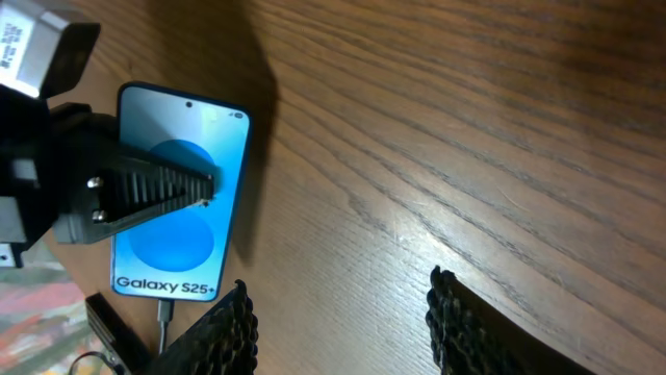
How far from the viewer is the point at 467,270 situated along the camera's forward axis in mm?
167

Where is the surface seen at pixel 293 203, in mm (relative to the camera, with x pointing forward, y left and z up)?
(229, 24, -12)

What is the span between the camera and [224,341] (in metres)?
0.078

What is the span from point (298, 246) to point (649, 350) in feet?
0.598

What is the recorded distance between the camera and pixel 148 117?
0.196 m

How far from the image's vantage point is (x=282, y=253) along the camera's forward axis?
0.249m

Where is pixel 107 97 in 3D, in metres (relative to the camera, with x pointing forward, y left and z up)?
(0.360, 0.239, 0.095)

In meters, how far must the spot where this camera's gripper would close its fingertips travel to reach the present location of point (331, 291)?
0.138

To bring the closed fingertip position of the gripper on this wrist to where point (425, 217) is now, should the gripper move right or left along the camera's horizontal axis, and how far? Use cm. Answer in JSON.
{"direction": "right", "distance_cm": 4.9}

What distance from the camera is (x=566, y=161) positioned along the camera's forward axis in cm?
13.2

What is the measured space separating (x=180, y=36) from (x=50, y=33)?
0.369 feet

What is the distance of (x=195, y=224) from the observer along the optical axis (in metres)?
0.230

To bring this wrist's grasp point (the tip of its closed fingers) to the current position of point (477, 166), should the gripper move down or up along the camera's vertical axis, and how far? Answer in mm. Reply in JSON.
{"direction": "up", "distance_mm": 44}

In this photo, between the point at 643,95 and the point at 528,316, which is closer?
the point at 643,95

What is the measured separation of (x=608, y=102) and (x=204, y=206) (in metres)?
0.215

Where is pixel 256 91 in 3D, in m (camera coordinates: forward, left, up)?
(0.224, 0.049, 0.063)

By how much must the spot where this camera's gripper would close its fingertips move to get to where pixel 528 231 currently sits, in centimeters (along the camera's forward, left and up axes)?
(5.1, -8.6, 1.5)

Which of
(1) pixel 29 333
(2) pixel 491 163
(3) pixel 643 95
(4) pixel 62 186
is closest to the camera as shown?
(3) pixel 643 95

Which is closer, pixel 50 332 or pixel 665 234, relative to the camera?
pixel 665 234

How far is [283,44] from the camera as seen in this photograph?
201mm

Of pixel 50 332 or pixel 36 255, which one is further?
pixel 50 332

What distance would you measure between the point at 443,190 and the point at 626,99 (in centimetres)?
7.5

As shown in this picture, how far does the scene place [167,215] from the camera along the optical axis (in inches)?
8.85

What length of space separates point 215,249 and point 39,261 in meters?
0.883

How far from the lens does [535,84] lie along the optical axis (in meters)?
0.132

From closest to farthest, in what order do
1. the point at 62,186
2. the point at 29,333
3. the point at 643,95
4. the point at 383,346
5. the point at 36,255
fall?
1. the point at 643,95
2. the point at 62,186
3. the point at 383,346
4. the point at 36,255
5. the point at 29,333

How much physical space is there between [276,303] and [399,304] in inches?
4.43
